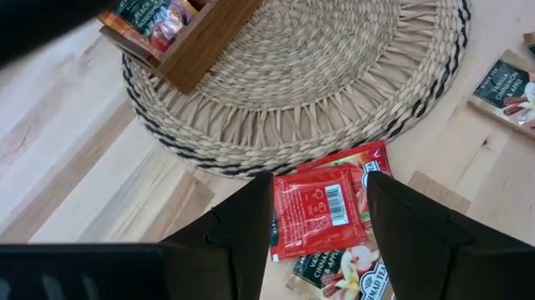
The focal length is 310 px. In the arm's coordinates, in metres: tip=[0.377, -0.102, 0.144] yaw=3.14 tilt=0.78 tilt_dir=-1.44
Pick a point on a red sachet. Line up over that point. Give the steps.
Red sachet: pixel (312, 208)
Where the gripper would land: (332, 230)
Offset right in the picture ≈ -0.015 m
Offset up in the picture ≈ 0.017 m
Picture right, in the arm's axes = (cos(yaw), sin(yaw)) = (cos(3.14), sin(3.14)) = (-1.000, 0.002)
Picture up, in the arm's axes = (-sin(yaw), cos(yaw)) = (-0.002, -1.000)
Move = offset right · picture right + offset up · picture up = -0.015 · (-1.000, 0.002) + 0.017 · (-0.002, -1.000) = (0.015, -0.017) m
Target = tip + move = (0.377, -0.102) + (0.015, -0.017) = (0.392, -0.119) m
Distance to move = √(0.015² + (-0.017)²) = 0.023 m
Lined up already (within 0.02 m)? 0.023 ≥ 0.02, so no
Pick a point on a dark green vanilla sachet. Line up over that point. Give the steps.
Dark green vanilla sachet: pixel (345, 268)
Where the gripper would land: (332, 230)
Offset right in the picture ≈ 0.008 m
Offset up in the picture ≈ -0.026 m
Picture right, in the arm's axes = (cos(yaw), sin(yaw)) = (cos(3.14), sin(3.14)) = (-1.000, 0.002)
Picture up, in the arm's axes = (-sin(yaw), cos(yaw)) = (-0.002, -1.000)
Move = offset right · picture right + offset up · picture up = 0.008 · (-1.000, 0.002) + (-0.026) · (-0.002, -1.000) = (-0.008, 0.026) m
Target = tip + move = (0.377, -0.102) + (-0.008, 0.026) = (0.369, -0.076) m
Distance to move = √((-0.008)² + 0.026²) = 0.027 m
Lined up already (within 0.02 m)? 0.027 ≥ 0.02, so no
